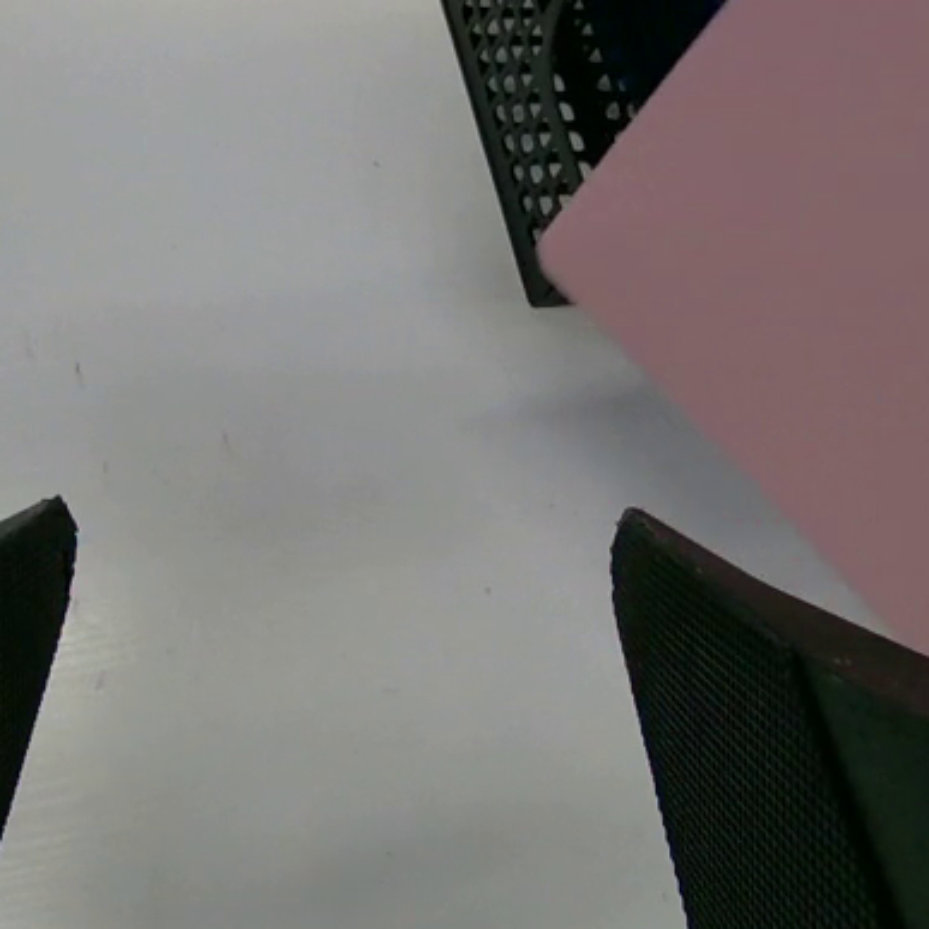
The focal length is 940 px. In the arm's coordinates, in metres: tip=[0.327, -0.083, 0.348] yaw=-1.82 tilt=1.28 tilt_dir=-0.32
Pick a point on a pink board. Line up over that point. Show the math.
Pink board: at (906, 284)
Going straight down, the gripper lands at: (192, 699)
Error right in the image ≈ 0.179 m
Error up in the image ≈ 0.099 m
Image right, in the arm's axes = (cos(yaw), sin(yaw)) = (cos(-1.82), sin(-1.82)) = (-0.247, -0.969)
Image up, in the arm's axes = (-sin(yaw), cos(yaw)) = (0.969, -0.247)
Move = error right × image right + error up × image up = 0.179 × (-0.247, -0.969) + 0.099 × (0.969, -0.247) = (0.052, -0.198) m
Target = tip + move = (0.327, -0.083) + (0.052, -0.198) = (0.379, -0.281) m
Distance to move = √(0.052² + (-0.198)²) = 0.205 m
Lined up to begin with (within 0.02 m)? 0.205 ≥ 0.02, so no
